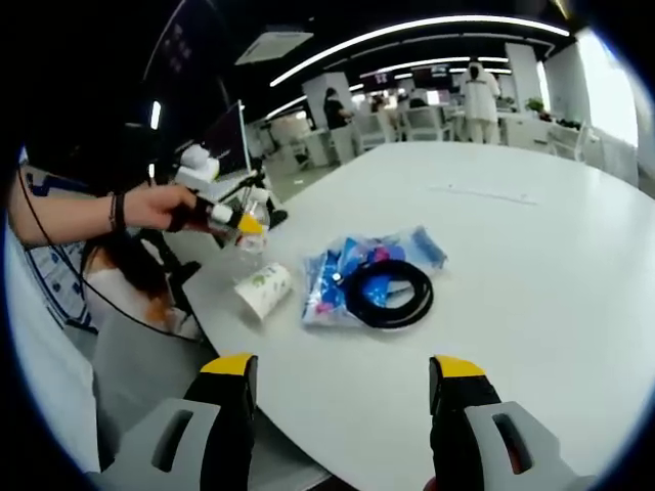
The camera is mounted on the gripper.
The distance between the lens and the paper cup is 11.6 inches.
For the paper cup, the width is 2.2 inches.
